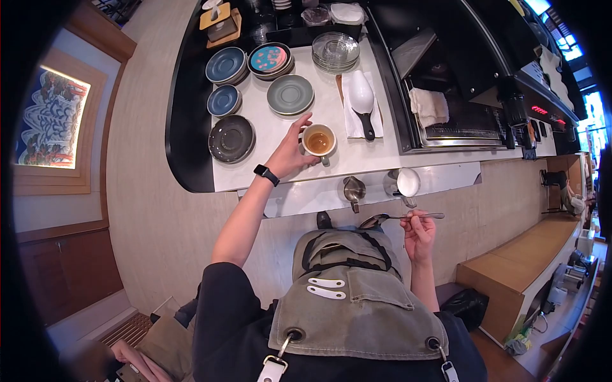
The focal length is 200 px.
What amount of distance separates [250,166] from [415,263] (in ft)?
1.731

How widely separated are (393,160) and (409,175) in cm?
6.9

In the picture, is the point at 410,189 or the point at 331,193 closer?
the point at 410,189

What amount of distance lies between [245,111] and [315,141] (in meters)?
0.249

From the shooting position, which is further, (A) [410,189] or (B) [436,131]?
(A) [410,189]

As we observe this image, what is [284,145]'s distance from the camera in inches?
17.51

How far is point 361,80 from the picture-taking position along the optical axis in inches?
19.45

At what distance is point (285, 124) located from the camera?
0.558 m

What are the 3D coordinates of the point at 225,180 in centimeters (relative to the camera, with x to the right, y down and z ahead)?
(-27.2, -3.6, 56.3)

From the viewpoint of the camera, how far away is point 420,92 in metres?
0.388

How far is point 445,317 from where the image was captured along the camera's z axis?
0.231 m

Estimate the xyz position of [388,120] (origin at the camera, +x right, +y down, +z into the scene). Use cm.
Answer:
(23.1, -22.3, 55.1)

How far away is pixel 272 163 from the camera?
45.6 centimetres

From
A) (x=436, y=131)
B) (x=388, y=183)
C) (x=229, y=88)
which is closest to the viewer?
(x=436, y=131)

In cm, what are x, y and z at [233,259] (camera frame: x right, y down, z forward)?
(-16.5, 13.7, 36.2)

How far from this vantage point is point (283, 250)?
1469mm

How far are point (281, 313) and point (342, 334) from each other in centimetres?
8.9

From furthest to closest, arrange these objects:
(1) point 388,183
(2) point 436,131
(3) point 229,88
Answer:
(1) point 388,183
(3) point 229,88
(2) point 436,131

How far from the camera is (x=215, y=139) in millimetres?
528

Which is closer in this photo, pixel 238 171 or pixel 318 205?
pixel 238 171

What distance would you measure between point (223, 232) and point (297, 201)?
29.4cm

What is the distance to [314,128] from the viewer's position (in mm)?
521

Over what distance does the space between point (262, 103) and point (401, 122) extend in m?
0.414
